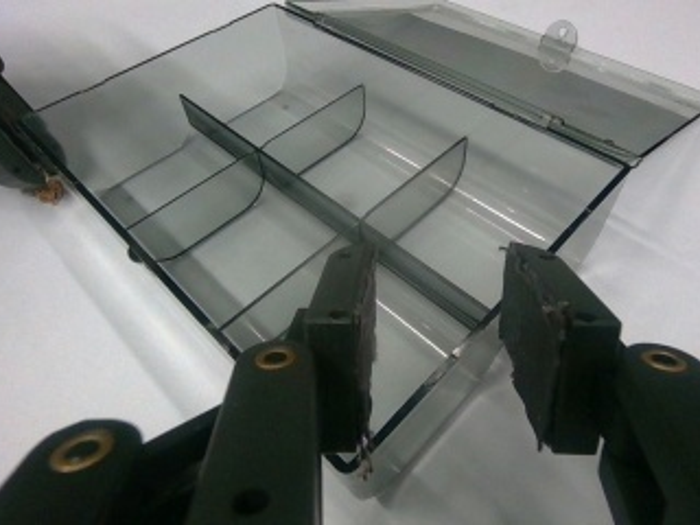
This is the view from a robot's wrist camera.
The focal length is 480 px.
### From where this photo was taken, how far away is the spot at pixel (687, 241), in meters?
0.172

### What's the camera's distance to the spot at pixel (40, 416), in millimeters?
162

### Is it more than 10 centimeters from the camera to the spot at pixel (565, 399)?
No.

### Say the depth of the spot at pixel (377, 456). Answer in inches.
3.5

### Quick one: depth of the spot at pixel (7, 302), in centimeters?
19.3

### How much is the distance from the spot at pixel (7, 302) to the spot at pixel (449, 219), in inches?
6.8

